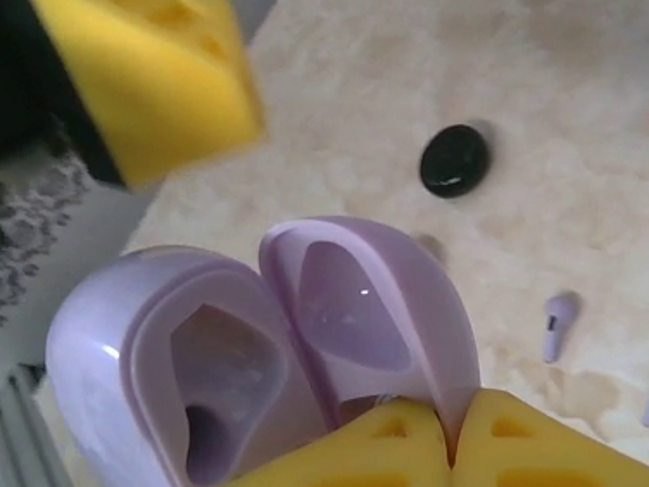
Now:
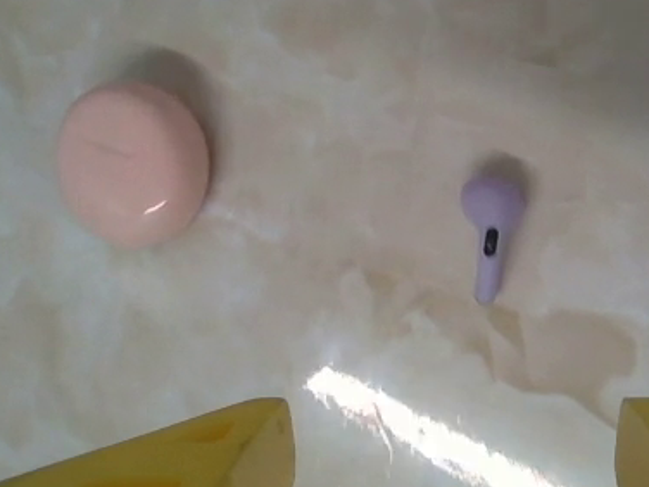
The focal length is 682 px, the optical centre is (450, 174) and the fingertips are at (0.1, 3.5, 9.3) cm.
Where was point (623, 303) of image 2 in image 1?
[616, 368]
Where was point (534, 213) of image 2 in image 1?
[581, 320]
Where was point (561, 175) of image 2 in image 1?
[596, 301]
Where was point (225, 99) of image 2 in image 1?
[449, 260]
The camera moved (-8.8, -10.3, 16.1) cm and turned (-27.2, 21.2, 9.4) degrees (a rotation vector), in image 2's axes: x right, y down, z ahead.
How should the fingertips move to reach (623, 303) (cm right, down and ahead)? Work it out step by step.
Match in image 1: (616, 368)
Lens distortion: small
Corrected for the turn = (616, 368) rotated by (27.2, -21.2, -9.4) degrees = (357, 27)
Parallax in y = 27 - 303 = -276 px
Pixels from centre = 27 - 174 = -147 px
Depth = (focal length × move down - pixels from centre × move ahead) / parallax = (682 × (-10.3) - (-147) × 16.1) / (-276) = (-7024.6 - (-2366.7)) / (-276) = -4657.9 / (-276) = 16.9 cm
Right of the camera = (x - centre x) × depth / focal length = (623 - 450) × 16.9 / 682 = 4.3 cm
Down from the camera = (y - centre y) × depth / focal length = (303 - 174) × 16.9 / 682 = 3.2 cm
Offset = (right, down, depth) - fingertips = (4.3, 3.2, 16.9) - (0.1, 3.5, 9.3) = (4.2, -0.3, 7.6) cm
Between the fingers? no
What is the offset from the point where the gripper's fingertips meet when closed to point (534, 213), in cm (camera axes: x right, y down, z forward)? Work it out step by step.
Match in image 1: (581, 320)
Lens distortion: small
Corrected for the turn = (581, 320) rotated by (27.2, -21.2, -9.4) degrees = (317, -15)
Parallax in y = -15 - 213 = -228 px
Pixels from centre = -15 - 174 = -189 px
Depth = (focal length × move down - pixels from centre × move ahead) / parallax = (682 × (-10.3) - (-189) × 16.1) / (-228) = (-7024.6 - (-3042.9)) / (-228) = -3981.7 / (-228) = 17.5 cm
Right of the camera = (x - centre x) × depth / focal length = (534 - 450) × 17.5 / 682 = 2.2 cm
Down from the camera = (y - centre y) × depth / focal length = (213 - 174) × 17.5 / 682 = 1.0 cm
Offset = (right, down, depth) - fingertips = (2.2, 1.0, 17.5) - (0.1, 3.5, 9.3) = (2.1, -2.5, 8.2) cm
Between the fingers? no
